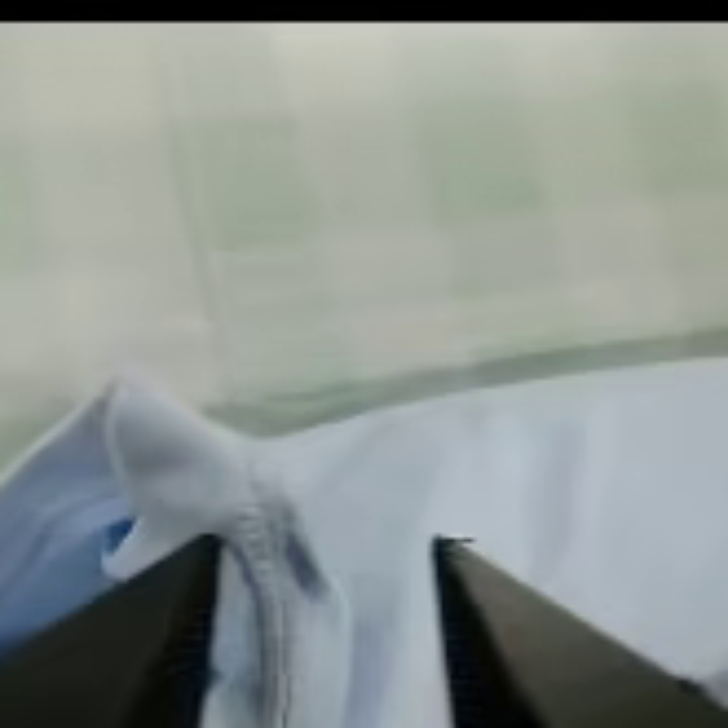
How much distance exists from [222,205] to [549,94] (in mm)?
115

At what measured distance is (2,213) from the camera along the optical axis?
28.0 centimetres

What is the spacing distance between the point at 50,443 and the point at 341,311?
0.090m

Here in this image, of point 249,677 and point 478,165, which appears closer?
point 249,677

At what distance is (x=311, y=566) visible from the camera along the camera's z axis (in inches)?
11.02

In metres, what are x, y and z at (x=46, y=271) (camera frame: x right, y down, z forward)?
(-0.084, -0.025, 0.281)

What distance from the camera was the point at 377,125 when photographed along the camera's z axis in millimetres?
320

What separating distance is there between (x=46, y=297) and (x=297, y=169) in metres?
0.081

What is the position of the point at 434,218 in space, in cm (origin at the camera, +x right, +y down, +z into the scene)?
(2.1, -4.4, 32.0)

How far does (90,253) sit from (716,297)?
0.647 ft

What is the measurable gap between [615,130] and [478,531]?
14.2cm

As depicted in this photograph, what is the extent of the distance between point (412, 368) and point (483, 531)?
5.1 centimetres

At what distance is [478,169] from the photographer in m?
0.329

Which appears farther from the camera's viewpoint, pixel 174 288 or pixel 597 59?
pixel 597 59

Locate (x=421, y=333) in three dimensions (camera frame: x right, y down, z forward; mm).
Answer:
(17, -9, 311)

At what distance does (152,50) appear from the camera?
0.303 metres

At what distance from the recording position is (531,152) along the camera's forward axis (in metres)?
0.336

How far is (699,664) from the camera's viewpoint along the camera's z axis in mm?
310

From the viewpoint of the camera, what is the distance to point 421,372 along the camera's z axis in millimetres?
308

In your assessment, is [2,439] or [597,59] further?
[597,59]

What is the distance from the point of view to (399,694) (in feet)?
0.911
